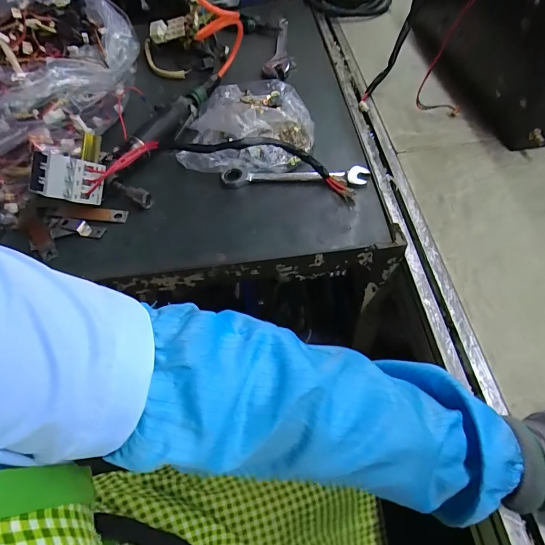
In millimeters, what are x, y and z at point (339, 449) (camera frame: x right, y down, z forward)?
(42, 111, 229)

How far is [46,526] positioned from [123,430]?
0.052 meters

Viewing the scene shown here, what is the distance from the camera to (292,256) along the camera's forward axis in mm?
426

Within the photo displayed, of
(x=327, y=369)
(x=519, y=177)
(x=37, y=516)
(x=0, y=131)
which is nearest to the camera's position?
(x=37, y=516)

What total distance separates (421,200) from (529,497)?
33.2 cm

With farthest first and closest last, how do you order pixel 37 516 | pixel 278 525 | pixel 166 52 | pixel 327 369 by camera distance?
pixel 166 52 > pixel 278 525 > pixel 327 369 > pixel 37 516

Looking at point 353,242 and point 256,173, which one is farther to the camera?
point 256,173

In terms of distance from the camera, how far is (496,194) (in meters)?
0.467

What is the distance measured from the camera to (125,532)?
32.2 centimetres

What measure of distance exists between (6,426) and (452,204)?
0.487 metres

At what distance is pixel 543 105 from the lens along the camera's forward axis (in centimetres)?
45.5

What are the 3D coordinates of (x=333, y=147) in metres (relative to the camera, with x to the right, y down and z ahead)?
(0.089, -0.184, 0.542)

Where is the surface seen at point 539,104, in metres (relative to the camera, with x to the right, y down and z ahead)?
(0.332, -0.209, 0.456)

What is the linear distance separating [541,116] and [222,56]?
21.20 inches

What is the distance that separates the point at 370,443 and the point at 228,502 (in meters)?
0.255

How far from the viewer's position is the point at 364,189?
48.0cm

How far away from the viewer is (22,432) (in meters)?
0.163

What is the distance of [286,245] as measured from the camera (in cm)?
44.0

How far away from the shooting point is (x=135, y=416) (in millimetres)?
190

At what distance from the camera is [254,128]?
50.4 centimetres

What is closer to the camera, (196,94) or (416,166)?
(416,166)

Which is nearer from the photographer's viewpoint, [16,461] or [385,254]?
[16,461]

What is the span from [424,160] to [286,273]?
0.271 m
